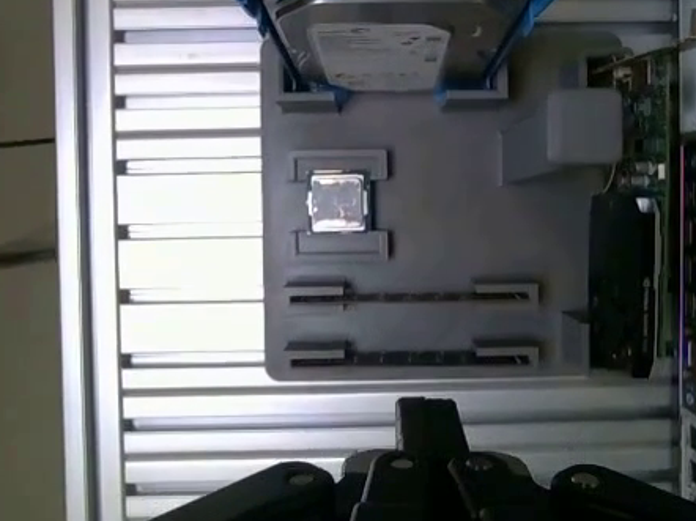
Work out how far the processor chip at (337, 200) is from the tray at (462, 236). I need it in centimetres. Best guess: 7.6 centimetres.
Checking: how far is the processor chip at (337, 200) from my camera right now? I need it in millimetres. That's 356 millimetres.
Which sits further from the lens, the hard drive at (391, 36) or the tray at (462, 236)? I think the tray.
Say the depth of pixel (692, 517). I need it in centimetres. The camera is 9.9 centimetres from pixel (692, 517).
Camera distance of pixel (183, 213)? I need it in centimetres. That's 38.2 centimetres.
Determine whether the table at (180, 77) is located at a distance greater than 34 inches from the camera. No
